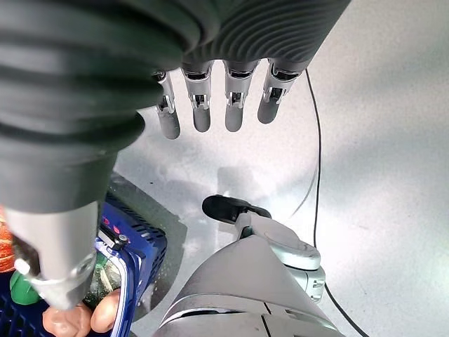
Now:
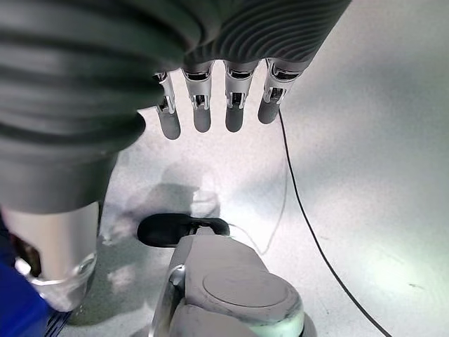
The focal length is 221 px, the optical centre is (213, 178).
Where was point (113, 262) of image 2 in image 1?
[184, 237]
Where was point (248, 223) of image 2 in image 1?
[289, 212]
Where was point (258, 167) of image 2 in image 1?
[299, 164]
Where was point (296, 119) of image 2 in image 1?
[336, 119]
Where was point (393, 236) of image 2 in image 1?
[438, 228]
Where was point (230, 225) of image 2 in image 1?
[274, 212]
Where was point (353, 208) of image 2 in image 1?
[394, 200]
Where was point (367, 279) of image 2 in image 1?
[408, 267]
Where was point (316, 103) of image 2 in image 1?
[356, 103]
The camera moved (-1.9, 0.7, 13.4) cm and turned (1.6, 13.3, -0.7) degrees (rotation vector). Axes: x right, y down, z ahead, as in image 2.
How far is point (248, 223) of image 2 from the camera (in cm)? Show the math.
In image 1: (289, 212)
Lens distortion: small
Without the rotation = (289, 212) rotated by (-1.6, -13.3, 0.7) degrees = (235, 217)
Shift in x = 235 − 248 = -13 px
Pixels from centre = 235 − 213 = 22 px
Depth = (focal length × move right − pixels from centre × move ahead) / shift = (221 × (-1.9) − 22 × 13.4) / (-13) = (-419.9 − 294.8) / (-13) = -714.7 / (-13) = 55.0 cm
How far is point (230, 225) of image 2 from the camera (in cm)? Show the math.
In image 1: (274, 212)
Lens distortion: small
Without the rotation = (274, 212) rotated by (-1.6, -13.3, 0.7) degrees = (221, 217)
Shift in x = 221 − 230 = -9 px, too small to triangulate
Depth ≈ 55.1 cm
